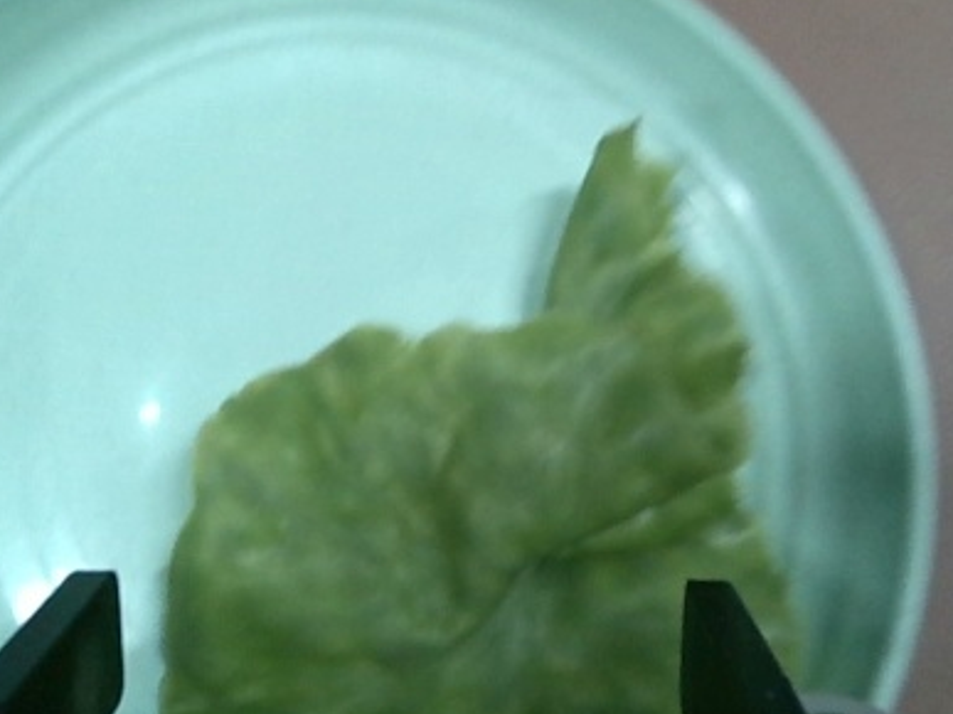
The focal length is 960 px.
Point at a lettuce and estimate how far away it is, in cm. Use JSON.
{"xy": [442, 542], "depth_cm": 15.9}
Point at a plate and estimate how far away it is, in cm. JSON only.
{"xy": [249, 119], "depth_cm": 19.3}
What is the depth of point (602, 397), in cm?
16.5
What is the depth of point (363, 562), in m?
0.159
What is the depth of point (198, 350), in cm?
17.7
